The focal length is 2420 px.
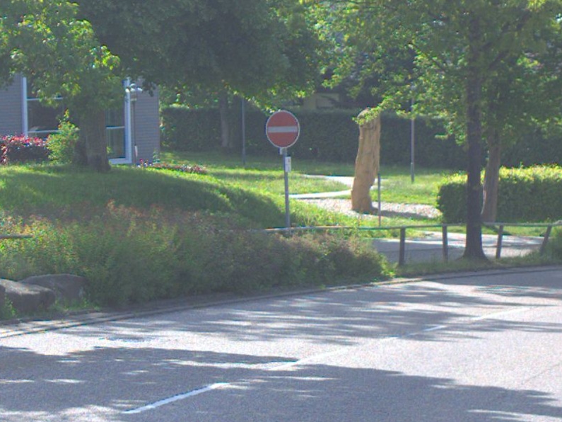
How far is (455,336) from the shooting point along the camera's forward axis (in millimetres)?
27130

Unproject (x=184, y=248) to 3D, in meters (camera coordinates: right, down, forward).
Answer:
(-1.26, 0.48, 31.87)

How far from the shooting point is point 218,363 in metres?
22.8

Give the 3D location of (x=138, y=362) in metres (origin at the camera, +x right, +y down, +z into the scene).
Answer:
(-1.32, 1.40, 22.53)

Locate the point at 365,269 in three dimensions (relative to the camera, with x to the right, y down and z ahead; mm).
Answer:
(1357, 931, 39018)

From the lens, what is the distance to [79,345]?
24401 millimetres

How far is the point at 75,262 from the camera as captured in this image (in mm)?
30125

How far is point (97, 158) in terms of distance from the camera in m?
61.1

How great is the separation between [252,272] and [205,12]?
84.6 feet

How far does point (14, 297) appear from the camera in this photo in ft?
88.4

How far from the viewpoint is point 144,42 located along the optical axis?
2162 inches

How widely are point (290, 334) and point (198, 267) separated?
5.19m

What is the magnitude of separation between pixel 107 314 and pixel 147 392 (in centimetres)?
950

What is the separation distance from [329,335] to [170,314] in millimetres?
3433

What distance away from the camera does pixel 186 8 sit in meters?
55.6

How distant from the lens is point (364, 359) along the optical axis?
77.5ft
